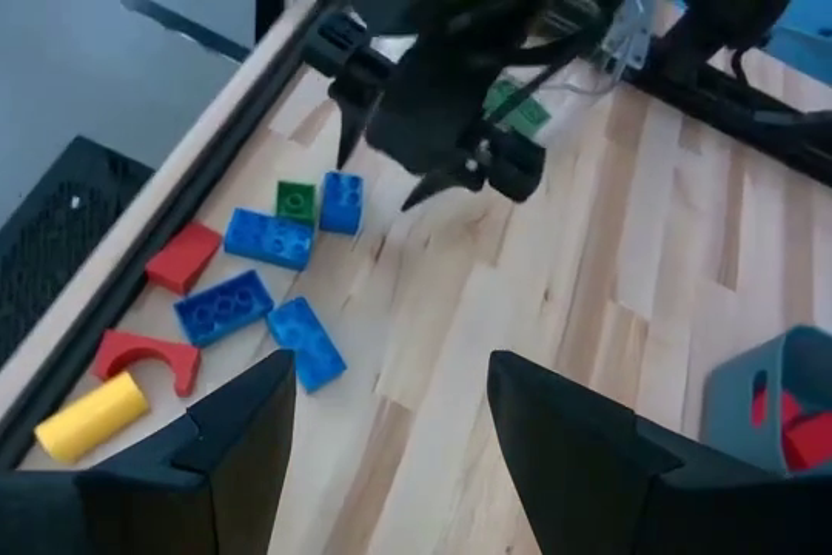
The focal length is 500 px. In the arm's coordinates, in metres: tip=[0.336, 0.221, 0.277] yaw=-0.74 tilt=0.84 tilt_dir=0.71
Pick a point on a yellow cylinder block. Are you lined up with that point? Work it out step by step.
Yellow cylinder block: pixel (87, 423)
Spot straight below the gripper: (309, 488)
Gap right in the picture: about -0.140 m
Gap up in the picture: about 0.030 m
Picture right, in the arm's axes = (cos(yaw), sin(yaw)) = (cos(-0.74), sin(-0.74)) = (0.738, -0.674)
Picture up, in the arm's axes = (-sin(yaw), cos(yaw)) = (0.674, 0.738)
Move = gap right * picture right + gap up * picture up = -0.140 * (0.738, -0.674) + 0.030 * (0.674, 0.738) = (-0.083, 0.117) m
Target = tip + move = (0.336, 0.221) + (-0.083, 0.117) = (0.253, 0.338) m
Distance to move = sqrt((-0.083)^2 + 0.117^2) = 0.143 m
Lined up (within 0.02 m)? 0.143 >= 0.02, so no
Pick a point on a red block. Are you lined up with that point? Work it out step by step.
Red block: pixel (179, 262)
Spot straight below the gripper: (309, 488)
Gap right in the picture: about -0.103 m
Gap up in the picture: about 0.147 m
Picture right, in the arm's axes = (cos(yaw), sin(yaw)) = (cos(-0.74), sin(-0.74)) = (0.738, -0.674)
Picture up, in the arm's axes = (-sin(yaw), cos(yaw)) = (0.674, 0.738)
Move = gap right * picture right + gap up * picture up = -0.103 * (0.738, -0.674) + 0.147 * (0.674, 0.738) = (0.023, 0.178) m
Target = tip + move = (0.336, 0.221) + (0.023, 0.178) = (0.359, 0.399) m
Distance to move = sqrt(0.023^2 + 0.178^2) = 0.179 m
Lined up (within 0.02 m)? 0.179 >= 0.02, so no
